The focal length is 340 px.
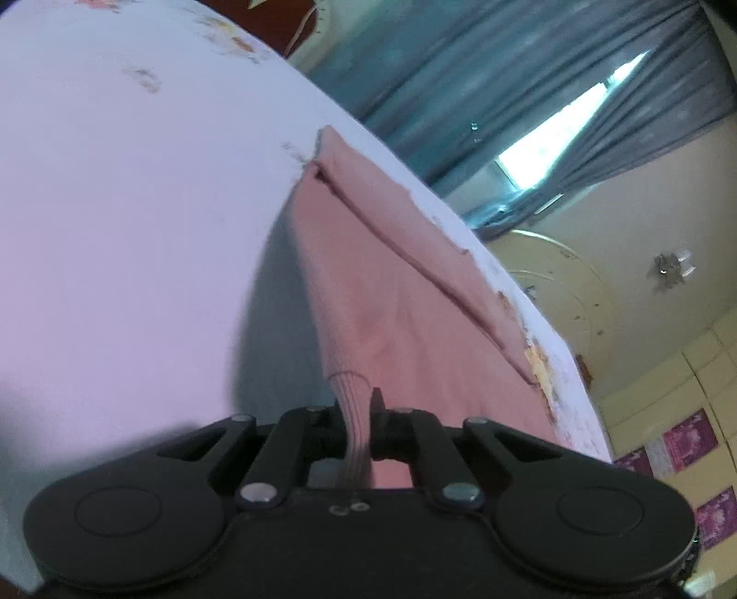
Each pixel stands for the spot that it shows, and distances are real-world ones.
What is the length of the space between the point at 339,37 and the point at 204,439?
4.917 feet

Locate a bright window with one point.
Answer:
(567,125)

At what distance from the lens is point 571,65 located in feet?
3.270

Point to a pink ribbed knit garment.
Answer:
[392, 295]

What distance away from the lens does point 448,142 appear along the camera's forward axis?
52.09 inches

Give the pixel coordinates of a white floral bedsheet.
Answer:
(138, 194)

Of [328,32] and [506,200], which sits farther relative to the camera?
[506,200]

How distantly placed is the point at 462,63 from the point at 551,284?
4.210 ft

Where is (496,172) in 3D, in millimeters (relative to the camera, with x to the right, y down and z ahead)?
(637, -667, 1447)

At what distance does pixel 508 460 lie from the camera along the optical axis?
7.0cm

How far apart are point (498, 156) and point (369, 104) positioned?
60.4 centimetres

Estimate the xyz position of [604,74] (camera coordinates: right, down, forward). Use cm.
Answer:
(110.0, -108.2, 96.3)

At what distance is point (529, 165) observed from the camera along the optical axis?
1.400m

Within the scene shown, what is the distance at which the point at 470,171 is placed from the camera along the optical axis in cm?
136.5

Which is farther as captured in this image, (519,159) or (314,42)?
(519,159)

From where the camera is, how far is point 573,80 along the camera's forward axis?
1041mm

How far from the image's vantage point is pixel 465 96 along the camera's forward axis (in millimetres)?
1181

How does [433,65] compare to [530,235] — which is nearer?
[433,65]

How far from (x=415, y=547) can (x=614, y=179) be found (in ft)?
6.648

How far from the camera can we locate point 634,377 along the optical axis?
2.066 metres
